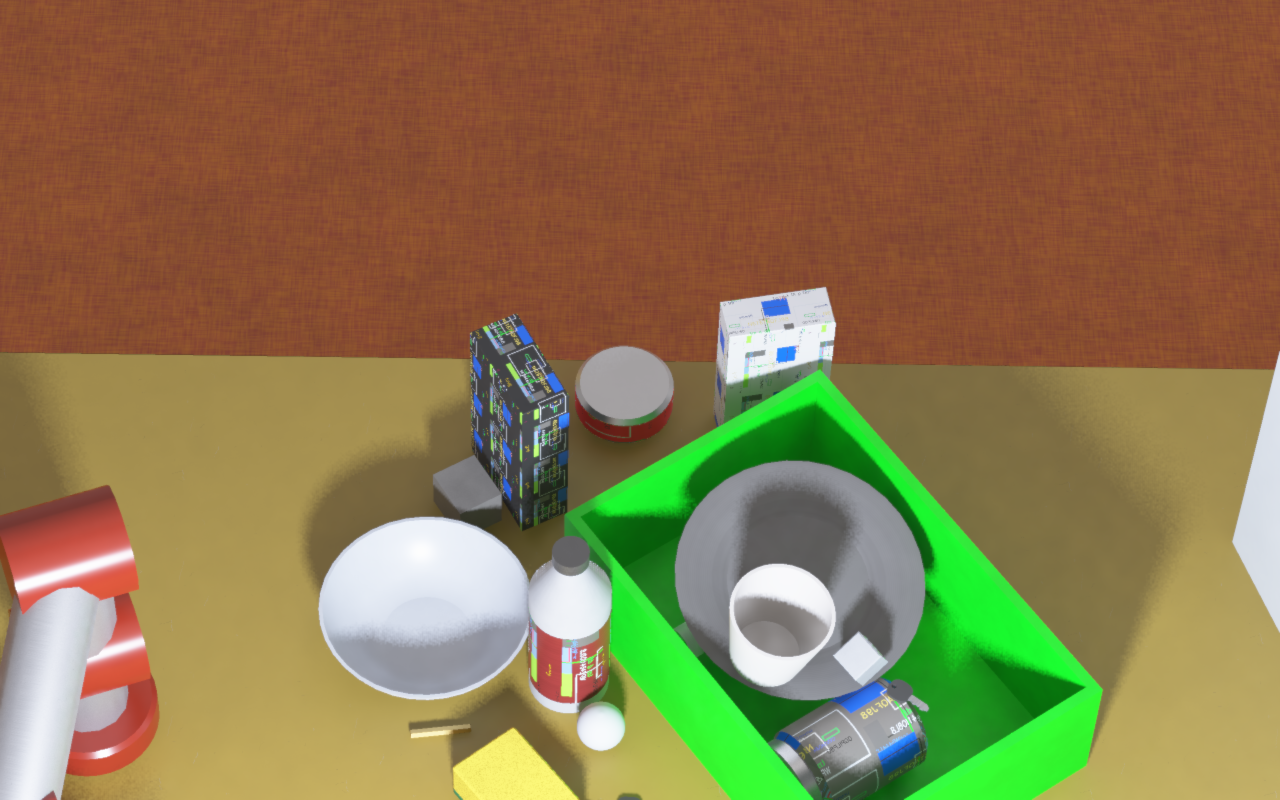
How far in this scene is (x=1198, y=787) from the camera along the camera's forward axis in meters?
3.502

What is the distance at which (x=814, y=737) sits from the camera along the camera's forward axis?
342.3 cm

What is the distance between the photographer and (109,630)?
3.371 meters

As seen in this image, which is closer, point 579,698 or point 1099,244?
point 579,698

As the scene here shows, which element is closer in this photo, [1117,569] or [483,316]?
[1117,569]

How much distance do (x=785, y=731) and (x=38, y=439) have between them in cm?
71.6

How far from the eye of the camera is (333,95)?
16.127 ft

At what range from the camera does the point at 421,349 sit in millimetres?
4711

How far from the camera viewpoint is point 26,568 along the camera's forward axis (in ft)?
10.695

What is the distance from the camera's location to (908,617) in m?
3.490

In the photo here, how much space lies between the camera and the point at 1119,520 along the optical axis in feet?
11.981

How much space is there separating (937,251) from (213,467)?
1.360 meters

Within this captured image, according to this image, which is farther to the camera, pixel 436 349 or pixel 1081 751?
pixel 436 349

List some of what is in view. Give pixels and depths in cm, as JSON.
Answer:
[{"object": "ball", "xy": [600, 726], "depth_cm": 347.9}, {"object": "jar", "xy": [853, 744], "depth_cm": 342.3}]

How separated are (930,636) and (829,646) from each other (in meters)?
0.130

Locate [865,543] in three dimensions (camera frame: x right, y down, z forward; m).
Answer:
(0.186, 0.118, 3.516)

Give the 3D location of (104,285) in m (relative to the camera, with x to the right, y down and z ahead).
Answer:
(-0.595, -0.127, 4.751)

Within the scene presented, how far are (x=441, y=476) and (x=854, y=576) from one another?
369 millimetres
